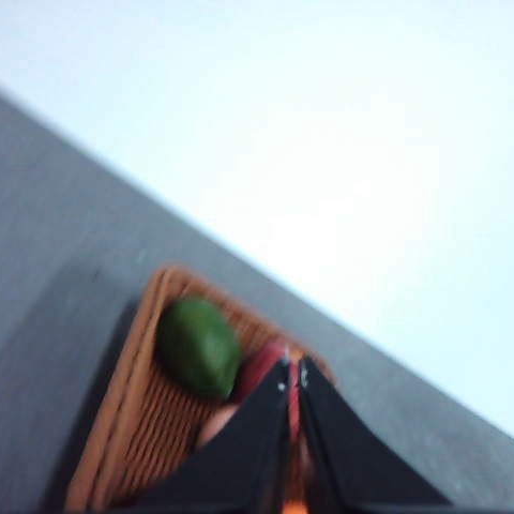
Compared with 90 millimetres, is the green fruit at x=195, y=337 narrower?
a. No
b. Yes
b
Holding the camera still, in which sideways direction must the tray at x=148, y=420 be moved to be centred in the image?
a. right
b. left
a
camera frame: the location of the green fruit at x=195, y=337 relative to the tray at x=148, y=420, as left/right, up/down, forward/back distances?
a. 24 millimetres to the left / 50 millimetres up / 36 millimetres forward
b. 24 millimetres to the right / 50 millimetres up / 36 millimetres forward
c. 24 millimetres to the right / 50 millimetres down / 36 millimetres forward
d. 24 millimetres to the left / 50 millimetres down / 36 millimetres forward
b
